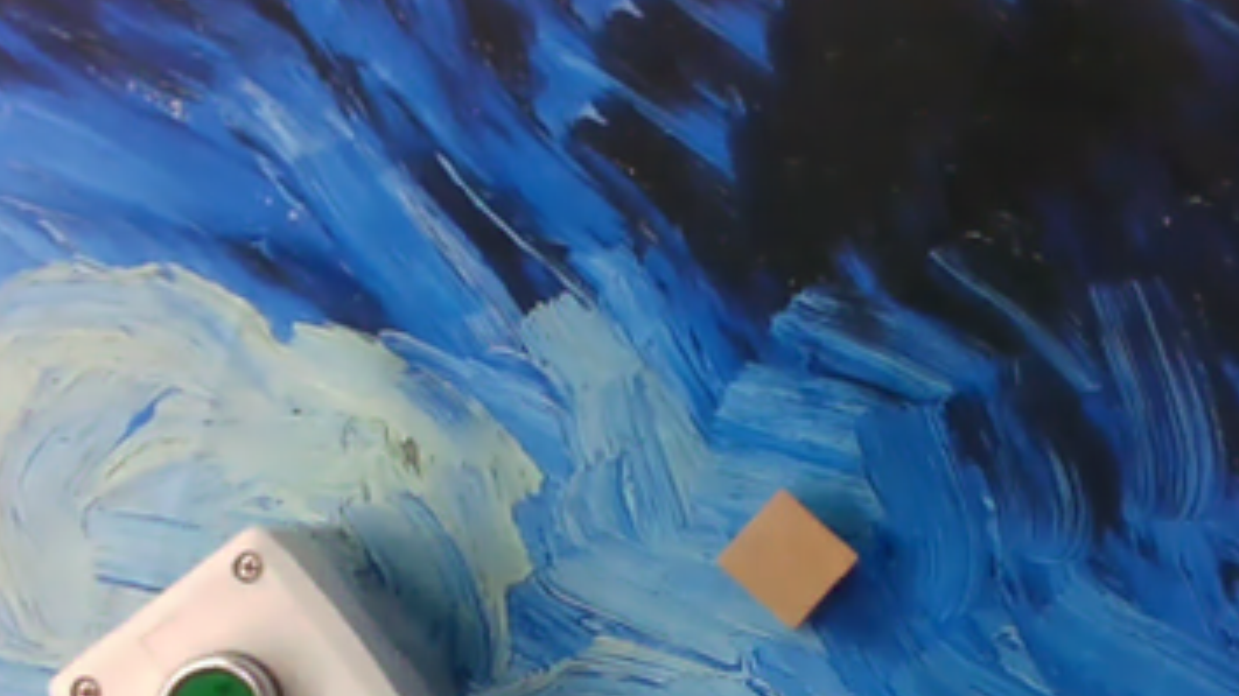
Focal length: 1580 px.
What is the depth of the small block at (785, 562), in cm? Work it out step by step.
True size: about 2.9 cm
Edge pixels: (754, 597), (822, 522)
Size in pixels = sqrt((822 - 754)^2 + (597 - 522)^2) = 101 px
Distance = focal length * true size / size in pixels = 1580 * 2.9 / 101 = 45.4 cm
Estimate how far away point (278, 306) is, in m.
0.48
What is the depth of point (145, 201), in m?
0.48
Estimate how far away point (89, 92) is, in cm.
48.3
